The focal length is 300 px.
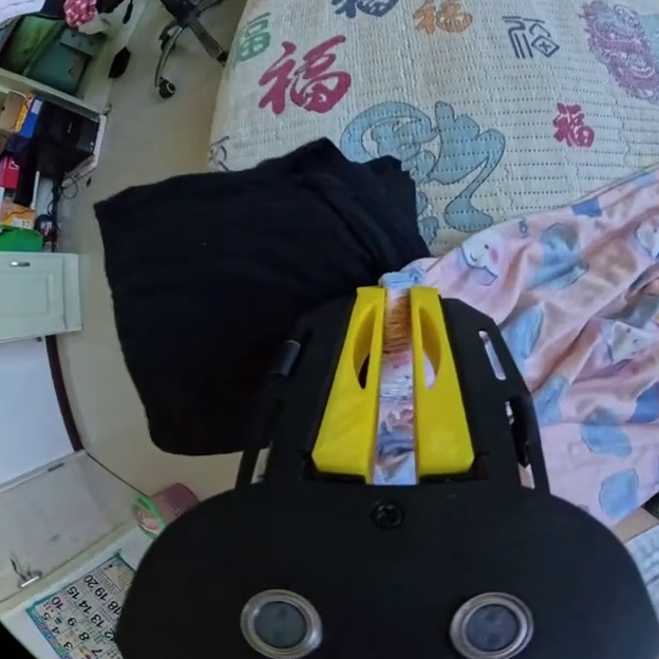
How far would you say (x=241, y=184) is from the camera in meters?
0.213

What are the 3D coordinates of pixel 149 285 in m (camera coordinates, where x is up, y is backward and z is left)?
(0.029, -0.217, 0.145)

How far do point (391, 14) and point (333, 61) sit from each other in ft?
0.299

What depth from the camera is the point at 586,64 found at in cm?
13.6

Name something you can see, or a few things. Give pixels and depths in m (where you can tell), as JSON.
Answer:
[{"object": "pink pants", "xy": [656, 324]}, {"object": "black garment", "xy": [244, 293], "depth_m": 0.205}]

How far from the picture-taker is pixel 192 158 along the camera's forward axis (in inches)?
35.39

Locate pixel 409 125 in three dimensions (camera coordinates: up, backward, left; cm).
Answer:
(18.9, -22.5, -6.7)

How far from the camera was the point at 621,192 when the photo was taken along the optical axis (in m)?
0.158

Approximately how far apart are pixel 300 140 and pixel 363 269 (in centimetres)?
17.4

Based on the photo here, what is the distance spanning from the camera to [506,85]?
17.8 cm

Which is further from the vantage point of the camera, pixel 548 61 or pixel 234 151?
pixel 234 151

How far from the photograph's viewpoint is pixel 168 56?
882 millimetres

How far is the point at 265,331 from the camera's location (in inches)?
8.18

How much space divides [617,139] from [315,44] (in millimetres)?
345

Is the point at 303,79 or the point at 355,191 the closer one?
the point at 355,191

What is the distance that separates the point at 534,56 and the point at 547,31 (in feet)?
0.159

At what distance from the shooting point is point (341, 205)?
0.199 metres
